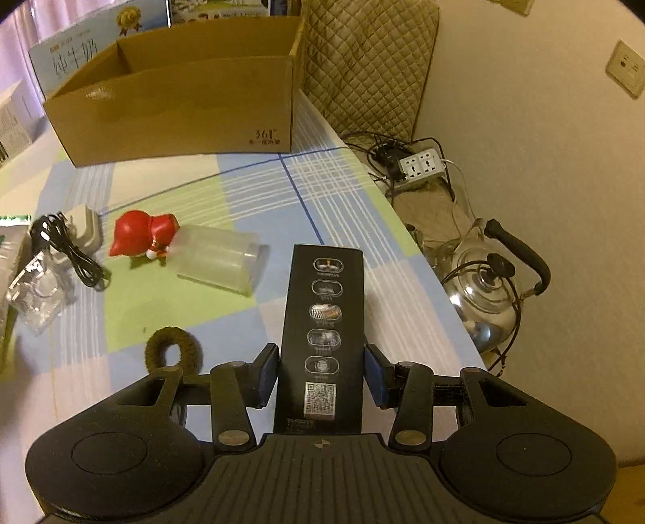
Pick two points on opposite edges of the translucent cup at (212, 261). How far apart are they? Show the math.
True size ≈ 4.7 cm
Edge pixels: (207, 282), (222, 229)
Size in the image = √((222 − 207)² + (282 − 229)²) = 55 px
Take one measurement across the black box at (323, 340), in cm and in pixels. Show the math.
True size ≈ 3.4 cm
Edge pixels: (282, 338), (363, 342)
Size in the image = √((363 − 282)² + (342 − 338)²) = 81 px
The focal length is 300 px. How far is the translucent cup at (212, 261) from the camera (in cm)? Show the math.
Distance from the camera = focal length × true size ÷ size in the image = 300 × 4.7 ÷ 55 = 25.6 cm
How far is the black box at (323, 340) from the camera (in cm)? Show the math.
Distance from the camera = focal length × true size ÷ size in the image = 300 × 3.4 ÷ 81 = 12.6 cm
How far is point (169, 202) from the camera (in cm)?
29.4
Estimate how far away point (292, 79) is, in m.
0.248
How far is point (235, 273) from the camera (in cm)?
23.6
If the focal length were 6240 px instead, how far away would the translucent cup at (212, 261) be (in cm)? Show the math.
Distance from the camera = focal length × true size ÷ size in the image = 6240 × 4.7 ÷ 55 = 533.2 cm
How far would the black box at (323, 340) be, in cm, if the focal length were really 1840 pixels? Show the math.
Distance from the camera = focal length × true size ÷ size in the image = 1840 × 3.4 ÷ 81 = 77.2 cm
